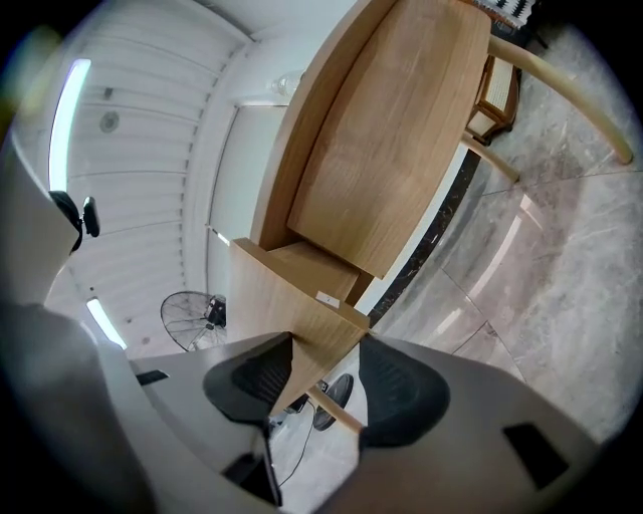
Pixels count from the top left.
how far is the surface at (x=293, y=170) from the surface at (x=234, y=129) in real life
Approximately 266.2 centimeters.
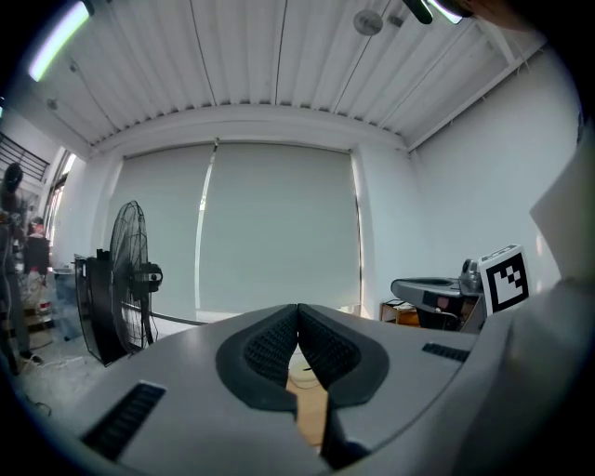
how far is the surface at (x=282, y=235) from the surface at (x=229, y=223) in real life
Approximately 62.4 centimeters.
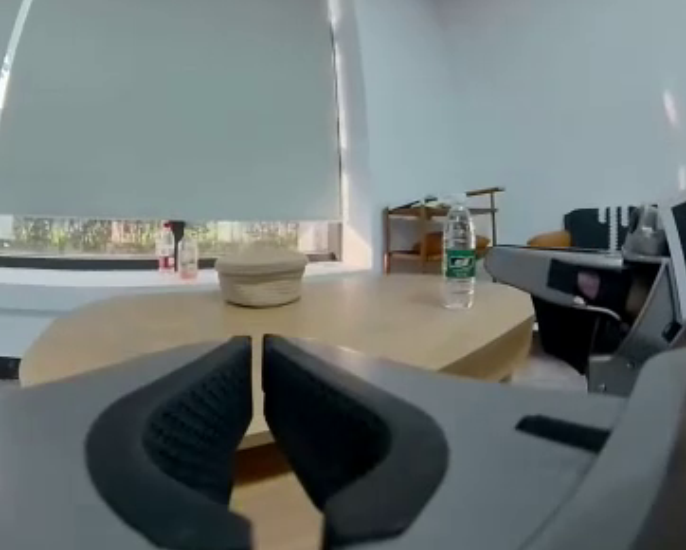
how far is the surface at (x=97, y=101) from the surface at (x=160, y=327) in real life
Approximately 125.5 centimeters.
